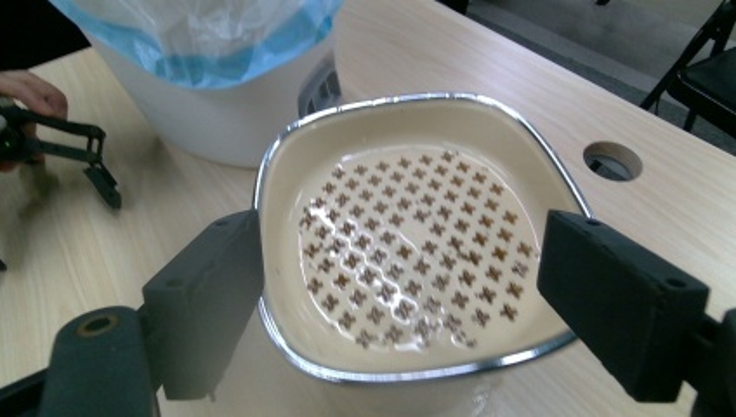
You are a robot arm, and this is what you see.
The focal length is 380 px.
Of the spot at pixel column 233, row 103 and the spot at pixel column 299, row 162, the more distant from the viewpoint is the spot at pixel column 233, row 103.
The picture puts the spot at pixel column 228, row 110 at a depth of 29.5cm.
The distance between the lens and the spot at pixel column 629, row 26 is 163.4cm.
